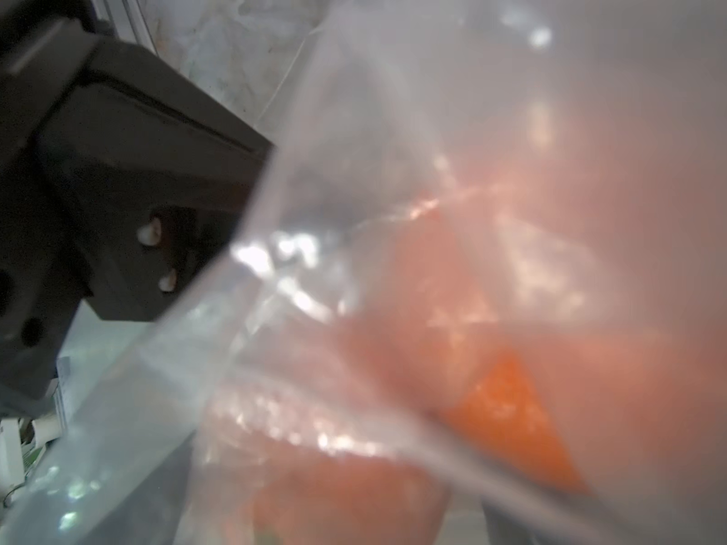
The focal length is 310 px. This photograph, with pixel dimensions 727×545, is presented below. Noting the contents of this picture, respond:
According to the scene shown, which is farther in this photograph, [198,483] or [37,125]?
[198,483]

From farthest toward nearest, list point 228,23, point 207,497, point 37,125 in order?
point 228,23, point 207,497, point 37,125

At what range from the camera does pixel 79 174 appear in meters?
0.061

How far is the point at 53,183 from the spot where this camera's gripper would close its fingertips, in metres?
0.098

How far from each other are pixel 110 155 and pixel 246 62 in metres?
0.156

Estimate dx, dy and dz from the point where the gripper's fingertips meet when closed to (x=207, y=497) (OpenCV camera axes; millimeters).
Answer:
(-36, 6, -16)

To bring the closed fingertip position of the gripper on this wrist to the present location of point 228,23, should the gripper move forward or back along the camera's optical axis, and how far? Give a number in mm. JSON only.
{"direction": "forward", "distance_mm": 93}

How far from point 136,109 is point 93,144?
1.2cm

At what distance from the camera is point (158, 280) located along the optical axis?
0.090 m

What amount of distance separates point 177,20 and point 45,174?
0.754 ft

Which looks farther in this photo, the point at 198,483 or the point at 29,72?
the point at 198,483

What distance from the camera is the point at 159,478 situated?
0.229 ft

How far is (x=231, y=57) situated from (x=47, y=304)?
17.8 cm

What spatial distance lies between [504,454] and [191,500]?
0.289 feet

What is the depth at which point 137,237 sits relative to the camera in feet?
0.253

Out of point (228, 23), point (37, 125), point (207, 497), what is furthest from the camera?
point (228, 23)

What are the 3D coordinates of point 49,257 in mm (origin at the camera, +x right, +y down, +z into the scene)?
(-75, -3, 68)

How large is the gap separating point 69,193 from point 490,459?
127mm

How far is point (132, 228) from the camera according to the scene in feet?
0.245

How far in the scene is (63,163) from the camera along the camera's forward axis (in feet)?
0.193

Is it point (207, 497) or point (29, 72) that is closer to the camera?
point (29, 72)

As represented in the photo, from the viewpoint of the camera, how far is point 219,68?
19.5 centimetres

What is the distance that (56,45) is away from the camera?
0.199 ft

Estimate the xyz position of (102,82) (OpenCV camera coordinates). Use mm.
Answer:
(-58, -39, 64)

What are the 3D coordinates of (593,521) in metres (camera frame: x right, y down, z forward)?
(0.067, 0.068, 0.094)

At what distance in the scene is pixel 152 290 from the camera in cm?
9.1
